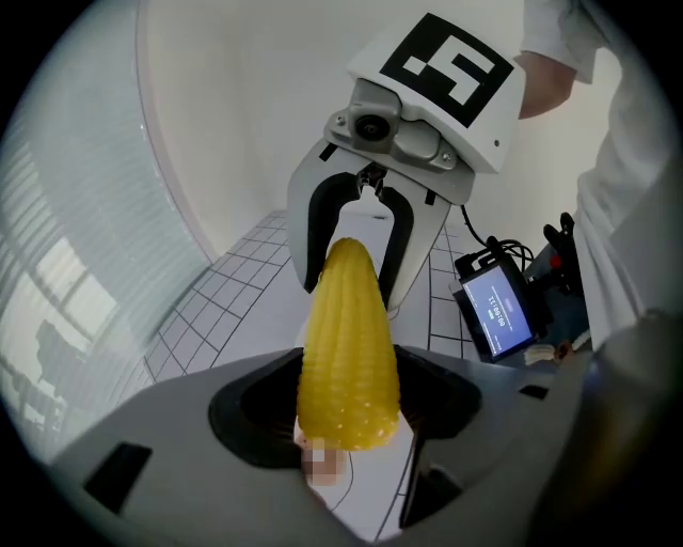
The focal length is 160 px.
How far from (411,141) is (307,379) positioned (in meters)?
0.132

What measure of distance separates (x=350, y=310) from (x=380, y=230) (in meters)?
0.344

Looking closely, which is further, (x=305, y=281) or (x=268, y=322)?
(x=268, y=322)

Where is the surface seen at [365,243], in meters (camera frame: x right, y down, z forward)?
(0.051, -0.062, 0.365)

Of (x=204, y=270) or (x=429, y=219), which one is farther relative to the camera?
(x=204, y=270)

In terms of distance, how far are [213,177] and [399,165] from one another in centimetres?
48.3

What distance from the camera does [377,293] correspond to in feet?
0.331

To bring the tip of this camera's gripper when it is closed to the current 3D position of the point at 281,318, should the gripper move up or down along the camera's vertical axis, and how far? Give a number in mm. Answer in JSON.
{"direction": "down", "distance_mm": 27}

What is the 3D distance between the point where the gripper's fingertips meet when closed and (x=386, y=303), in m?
0.038

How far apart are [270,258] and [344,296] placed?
0.323 m

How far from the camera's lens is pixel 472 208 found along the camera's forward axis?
336mm

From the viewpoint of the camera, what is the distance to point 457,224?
38.9cm

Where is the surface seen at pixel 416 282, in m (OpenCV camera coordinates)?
(0.130, 0.022, 0.271)

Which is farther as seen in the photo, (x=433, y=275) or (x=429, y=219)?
(x=433, y=275)

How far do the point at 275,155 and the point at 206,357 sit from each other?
54.2 cm

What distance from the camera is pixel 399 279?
0.361 ft

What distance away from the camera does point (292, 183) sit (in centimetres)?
10.4

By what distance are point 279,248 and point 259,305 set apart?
165 millimetres

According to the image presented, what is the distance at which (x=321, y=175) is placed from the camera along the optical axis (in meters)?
0.099

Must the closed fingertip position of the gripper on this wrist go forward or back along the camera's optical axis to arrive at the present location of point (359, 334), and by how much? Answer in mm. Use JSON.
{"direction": "back", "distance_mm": 35}

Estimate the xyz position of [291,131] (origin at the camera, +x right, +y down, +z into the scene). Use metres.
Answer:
(-0.145, -0.388, 0.360)

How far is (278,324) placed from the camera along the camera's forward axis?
24.4 centimetres

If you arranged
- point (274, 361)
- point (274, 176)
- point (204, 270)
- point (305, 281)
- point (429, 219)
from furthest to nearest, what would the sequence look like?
point (274, 176) > point (204, 270) > point (305, 281) > point (429, 219) > point (274, 361)

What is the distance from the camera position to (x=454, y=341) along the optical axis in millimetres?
191

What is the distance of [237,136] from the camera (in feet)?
1.121

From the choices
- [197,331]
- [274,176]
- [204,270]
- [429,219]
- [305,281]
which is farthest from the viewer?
[274,176]

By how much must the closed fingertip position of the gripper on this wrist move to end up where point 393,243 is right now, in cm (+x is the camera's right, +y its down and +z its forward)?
(2.9, -7.3, 0.5)
